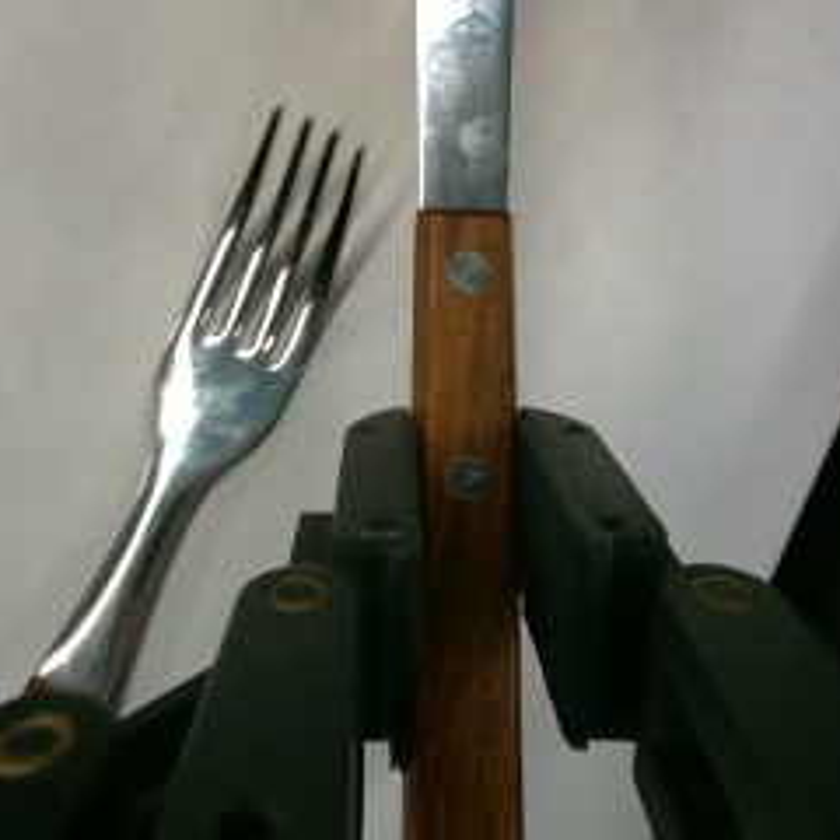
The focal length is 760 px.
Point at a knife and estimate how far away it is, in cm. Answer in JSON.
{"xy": [463, 330], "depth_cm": 8.9}
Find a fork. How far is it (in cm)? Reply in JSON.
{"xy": [225, 376], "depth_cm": 14.1}
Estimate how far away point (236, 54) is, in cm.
14.9
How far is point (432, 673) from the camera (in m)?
0.086
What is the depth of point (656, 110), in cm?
15.7
